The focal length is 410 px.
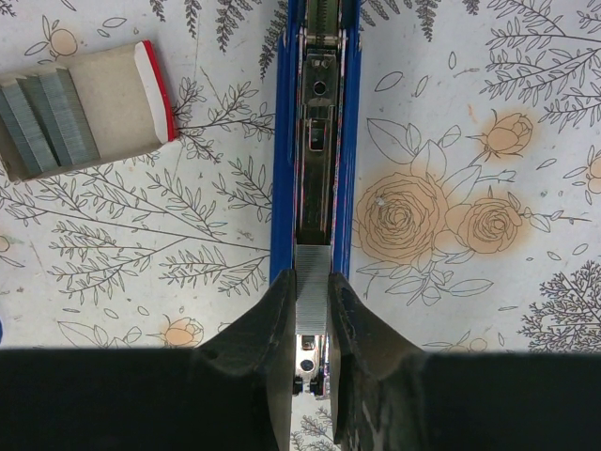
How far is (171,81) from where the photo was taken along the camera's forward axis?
16.4cm

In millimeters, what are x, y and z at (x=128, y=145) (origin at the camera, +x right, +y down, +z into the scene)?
(-71, -33, 171)

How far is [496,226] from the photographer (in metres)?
0.178

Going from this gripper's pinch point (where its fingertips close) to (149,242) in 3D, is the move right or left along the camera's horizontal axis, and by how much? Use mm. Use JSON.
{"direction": "left", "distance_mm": 72}

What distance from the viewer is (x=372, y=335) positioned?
86 millimetres

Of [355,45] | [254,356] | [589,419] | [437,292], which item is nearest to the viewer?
[589,419]

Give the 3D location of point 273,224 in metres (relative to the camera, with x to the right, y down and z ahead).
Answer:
(-0.011, -0.001, 0.173)

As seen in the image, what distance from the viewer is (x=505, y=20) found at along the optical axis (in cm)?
15.5

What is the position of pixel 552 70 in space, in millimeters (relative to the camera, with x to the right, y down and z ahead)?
(102, -62, 160)

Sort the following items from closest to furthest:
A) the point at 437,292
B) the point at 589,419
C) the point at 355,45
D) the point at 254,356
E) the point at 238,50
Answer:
the point at 589,419 → the point at 254,356 → the point at 355,45 → the point at 238,50 → the point at 437,292

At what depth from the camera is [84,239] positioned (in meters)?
0.184

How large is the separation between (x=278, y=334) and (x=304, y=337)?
0.238 feet

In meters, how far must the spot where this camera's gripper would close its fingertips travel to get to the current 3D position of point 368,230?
0.044

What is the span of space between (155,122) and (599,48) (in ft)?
0.589

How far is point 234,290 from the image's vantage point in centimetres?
19.0

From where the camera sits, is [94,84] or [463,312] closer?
[94,84]

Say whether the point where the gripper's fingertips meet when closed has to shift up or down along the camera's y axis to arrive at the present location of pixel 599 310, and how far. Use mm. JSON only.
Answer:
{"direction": "down", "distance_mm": 21}

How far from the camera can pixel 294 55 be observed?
0.133 meters

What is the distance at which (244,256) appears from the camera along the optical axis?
7.28 inches

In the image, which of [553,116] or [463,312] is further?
[463,312]

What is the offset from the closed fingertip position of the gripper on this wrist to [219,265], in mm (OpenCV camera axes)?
(-41, -2, 37)

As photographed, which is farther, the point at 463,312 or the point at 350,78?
the point at 463,312

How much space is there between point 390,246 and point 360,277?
0.020m

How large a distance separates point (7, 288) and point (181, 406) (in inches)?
8.01

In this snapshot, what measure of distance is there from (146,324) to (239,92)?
0.117m

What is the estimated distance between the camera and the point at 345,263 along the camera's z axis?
0.550 feet

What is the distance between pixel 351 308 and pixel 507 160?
111 millimetres
